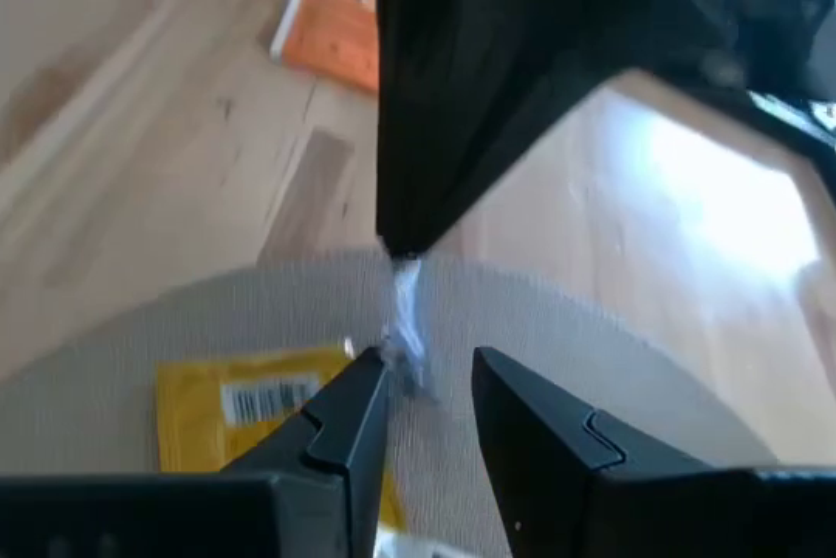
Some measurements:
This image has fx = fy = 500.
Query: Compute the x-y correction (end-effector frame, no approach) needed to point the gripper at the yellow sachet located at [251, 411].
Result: Approximately 5 cm left and 3 cm down.
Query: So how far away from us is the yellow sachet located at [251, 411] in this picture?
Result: Roughly 15 cm.
